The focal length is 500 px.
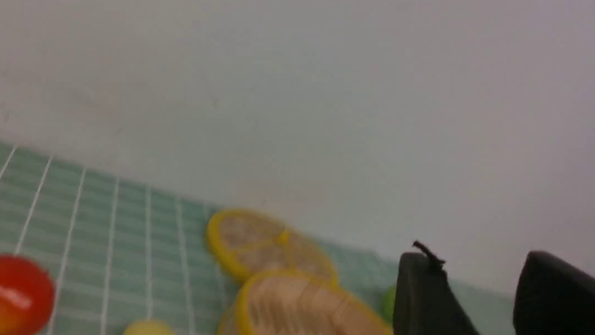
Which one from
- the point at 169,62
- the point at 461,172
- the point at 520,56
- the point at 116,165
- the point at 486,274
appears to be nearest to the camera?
the point at 169,62

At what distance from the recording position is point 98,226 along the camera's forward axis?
0.657 metres

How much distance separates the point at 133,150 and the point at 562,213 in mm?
835

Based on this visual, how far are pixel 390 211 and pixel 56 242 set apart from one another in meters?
0.569

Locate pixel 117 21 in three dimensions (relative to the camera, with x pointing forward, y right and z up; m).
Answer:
(0.672, -0.243, 0.197)

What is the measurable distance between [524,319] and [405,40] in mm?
709

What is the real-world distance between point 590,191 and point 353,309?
62.4cm

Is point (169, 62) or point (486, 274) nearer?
point (169, 62)

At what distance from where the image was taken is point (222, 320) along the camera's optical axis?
0.574m

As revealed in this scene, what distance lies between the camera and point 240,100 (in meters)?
0.761

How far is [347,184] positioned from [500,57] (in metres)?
0.326

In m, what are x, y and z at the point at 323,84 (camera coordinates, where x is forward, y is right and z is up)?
(0.779, 0.040, 0.129)

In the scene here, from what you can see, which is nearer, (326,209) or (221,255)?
(221,255)

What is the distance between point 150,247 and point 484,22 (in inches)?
23.92

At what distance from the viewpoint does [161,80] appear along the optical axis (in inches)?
28.41

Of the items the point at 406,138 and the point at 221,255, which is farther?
the point at 406,138

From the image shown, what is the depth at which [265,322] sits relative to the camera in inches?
23.89

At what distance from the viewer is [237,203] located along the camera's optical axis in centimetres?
85.1

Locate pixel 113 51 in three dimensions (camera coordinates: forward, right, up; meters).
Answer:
(0.688, -0.255, 0.161)

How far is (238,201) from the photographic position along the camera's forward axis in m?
0.849

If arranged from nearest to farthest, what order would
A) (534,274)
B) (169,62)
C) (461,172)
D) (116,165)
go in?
(534,274), (169,62), (116,165), (461,172)

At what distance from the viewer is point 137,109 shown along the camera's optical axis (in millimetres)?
735

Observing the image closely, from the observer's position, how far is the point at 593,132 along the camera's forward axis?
94.6 centimetres
